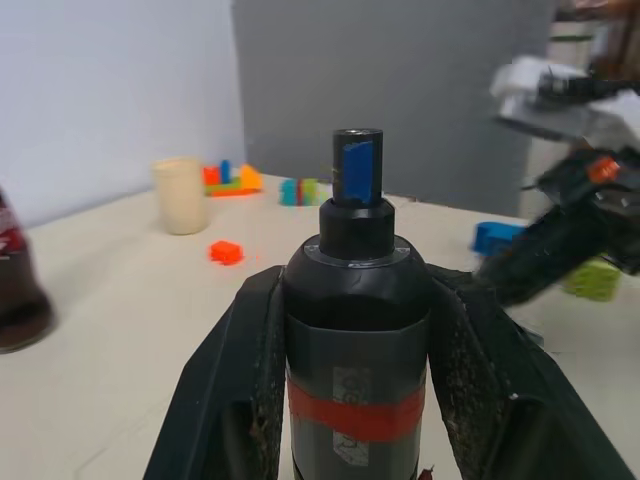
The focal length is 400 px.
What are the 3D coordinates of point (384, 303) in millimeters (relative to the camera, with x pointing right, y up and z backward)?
(12, -11, -75)

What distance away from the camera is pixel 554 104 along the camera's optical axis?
16.6 centimetres

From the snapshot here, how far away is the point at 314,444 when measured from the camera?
0.294 ft

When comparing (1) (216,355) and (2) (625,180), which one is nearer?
(1) (216,355)

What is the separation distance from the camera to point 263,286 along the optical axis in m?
0.084

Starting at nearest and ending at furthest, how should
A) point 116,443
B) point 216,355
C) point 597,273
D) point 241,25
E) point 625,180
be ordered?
point 216,355, point 625,180, point 116,443, point 597,273, point 241,25

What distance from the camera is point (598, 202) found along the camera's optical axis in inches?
6.82

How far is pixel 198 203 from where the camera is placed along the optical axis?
49.0 centimetres

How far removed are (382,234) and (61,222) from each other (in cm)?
59.7

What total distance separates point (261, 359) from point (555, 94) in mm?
169

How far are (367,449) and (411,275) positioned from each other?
4.0 centimetres

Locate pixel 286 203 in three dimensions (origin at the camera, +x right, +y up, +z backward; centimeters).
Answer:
(-4.9, 5.9, -58.1)

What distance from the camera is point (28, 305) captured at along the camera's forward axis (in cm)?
30.6

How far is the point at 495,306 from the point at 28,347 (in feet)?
1.170

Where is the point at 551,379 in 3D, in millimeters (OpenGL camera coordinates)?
(37, -22, -62)

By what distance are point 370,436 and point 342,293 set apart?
0.111 feet

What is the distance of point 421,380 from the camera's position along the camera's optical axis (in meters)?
0.088

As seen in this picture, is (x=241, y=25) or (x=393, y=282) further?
(x=241, y=25)

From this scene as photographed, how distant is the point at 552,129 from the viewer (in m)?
0.173

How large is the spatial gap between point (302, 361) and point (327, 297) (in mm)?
17

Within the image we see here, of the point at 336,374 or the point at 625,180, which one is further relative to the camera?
the point at 625,180

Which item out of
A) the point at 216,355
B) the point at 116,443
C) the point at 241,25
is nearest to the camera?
the point at 216,355

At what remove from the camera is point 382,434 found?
85 millimetres
